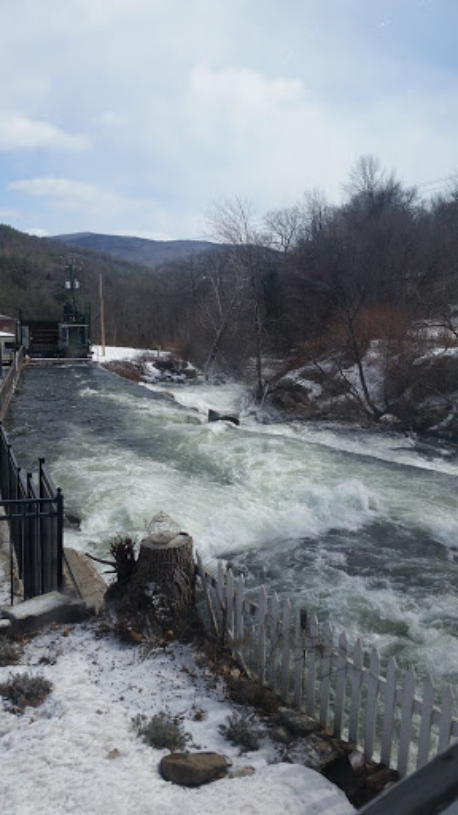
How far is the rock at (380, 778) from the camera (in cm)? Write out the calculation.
Edge pixels: (368, 788), (395, 770)
Actual size ≈ 20.5 cm
Size in the image = √((395 − 368)² + (788 − 770)²) = 32 px
Focal length ≈ 560 px
Depth = focal length × actual size / size in the image = 560 × 20.5 / 32 = 358.8 cm
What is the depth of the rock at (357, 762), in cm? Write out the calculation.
Edge pixels: (356, 750), (356, 772)
Actual size ≈ 14.3 cm
Size in the image = 772 − 750 = 22 px
Depth = focal length × actual size / size in the image = 560 × 14.3 / 22 = 364.0 cm
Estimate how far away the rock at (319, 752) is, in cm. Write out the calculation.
Edge pixels: (287, 752), (344, 752)
Actual size ≈ 38.0 cm
Size in the image = 344 − 287 = 57 px
Depth = focal length × actual size / size in the image = 560 × 38.0 / 57 = 373.3 cm
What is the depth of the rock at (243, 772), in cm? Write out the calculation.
Edge pixels: (228, 774), (255, 769)
Actual size ≈ 16.5 cm
Size in the image = √((255 − 228)² + (774 − 769)²) = 27 px
Depth = focal length × actual size / size in the image = 560 × 16.5 / 27 = 342.2 cm
